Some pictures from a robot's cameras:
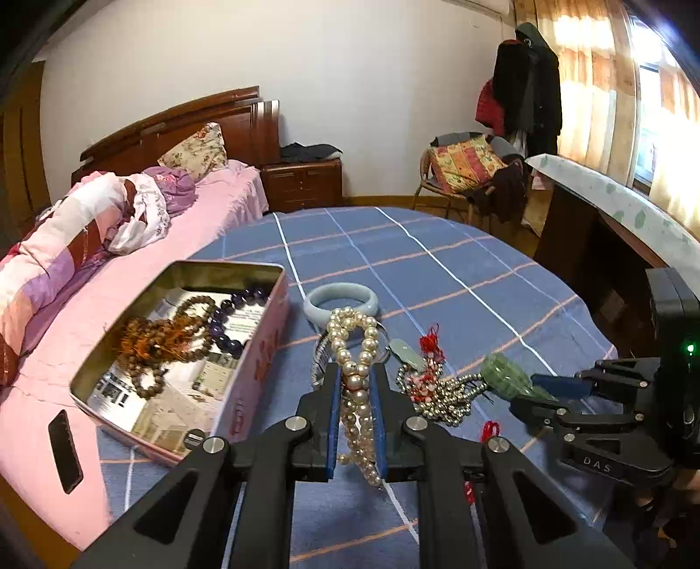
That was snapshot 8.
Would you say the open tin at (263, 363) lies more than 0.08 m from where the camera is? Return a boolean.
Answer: True
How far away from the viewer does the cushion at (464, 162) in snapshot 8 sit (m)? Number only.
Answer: 1.28
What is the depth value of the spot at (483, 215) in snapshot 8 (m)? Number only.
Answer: 1.21
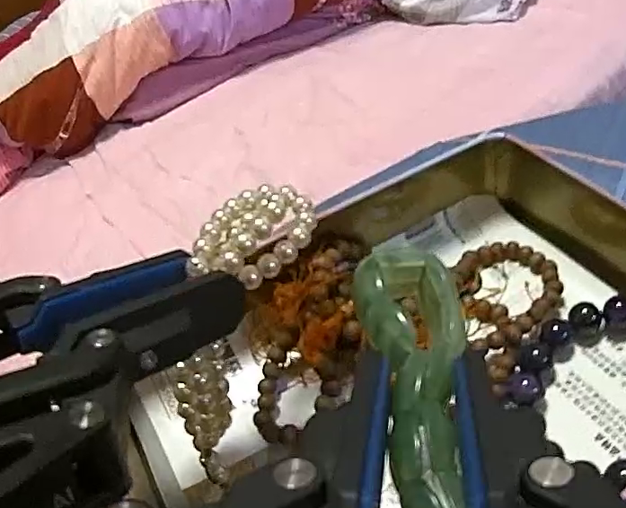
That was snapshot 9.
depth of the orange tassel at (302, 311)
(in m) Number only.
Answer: 0.20
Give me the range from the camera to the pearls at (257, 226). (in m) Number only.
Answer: 0.16
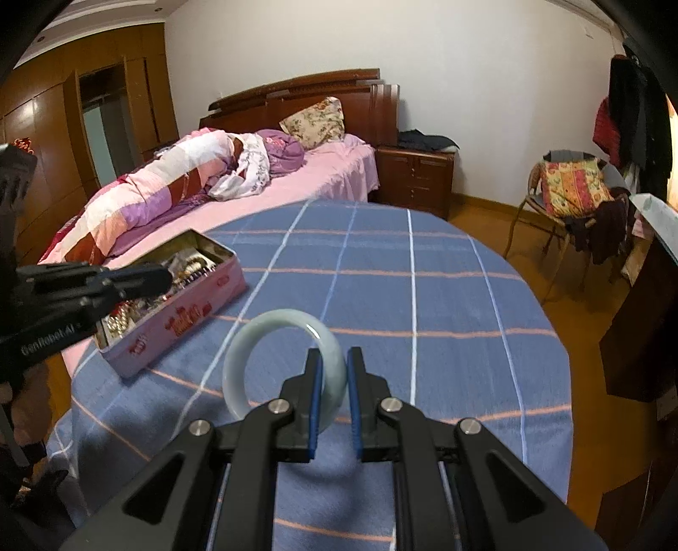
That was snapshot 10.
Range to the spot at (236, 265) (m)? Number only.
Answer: 0.29
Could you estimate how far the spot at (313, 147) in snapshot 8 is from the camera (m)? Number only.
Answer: 1.71
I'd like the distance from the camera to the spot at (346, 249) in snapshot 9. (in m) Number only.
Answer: 0.22
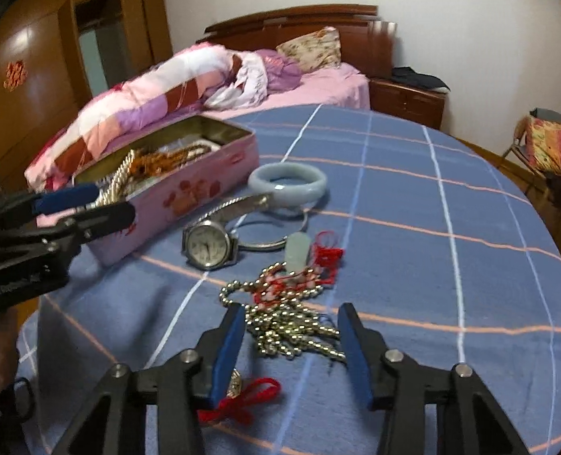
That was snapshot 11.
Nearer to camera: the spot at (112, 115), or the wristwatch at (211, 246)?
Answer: wristwatch at (211, 246)
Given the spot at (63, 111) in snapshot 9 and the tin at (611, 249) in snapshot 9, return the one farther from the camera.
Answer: spot at (63, 111) in snapshot 9
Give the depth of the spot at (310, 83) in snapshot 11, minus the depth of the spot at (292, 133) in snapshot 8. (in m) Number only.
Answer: -0.44
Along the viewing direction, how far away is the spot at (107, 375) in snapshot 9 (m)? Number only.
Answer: 0.11
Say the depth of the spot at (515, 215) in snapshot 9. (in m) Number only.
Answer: 0.25
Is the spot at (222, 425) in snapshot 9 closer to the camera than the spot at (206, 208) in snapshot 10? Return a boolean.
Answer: True
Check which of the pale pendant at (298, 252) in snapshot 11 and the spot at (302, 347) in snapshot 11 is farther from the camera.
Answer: pale pendant at (298, 252) in snapshot 11
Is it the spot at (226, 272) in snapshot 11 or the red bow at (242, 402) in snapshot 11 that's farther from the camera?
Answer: spot at (226, 272) in snapshot 11
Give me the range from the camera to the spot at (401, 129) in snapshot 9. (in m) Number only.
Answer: 0.63
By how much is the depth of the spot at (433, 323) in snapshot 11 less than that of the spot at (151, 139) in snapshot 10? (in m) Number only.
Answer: 1.95
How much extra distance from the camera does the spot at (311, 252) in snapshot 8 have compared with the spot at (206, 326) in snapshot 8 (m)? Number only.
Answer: 0.12
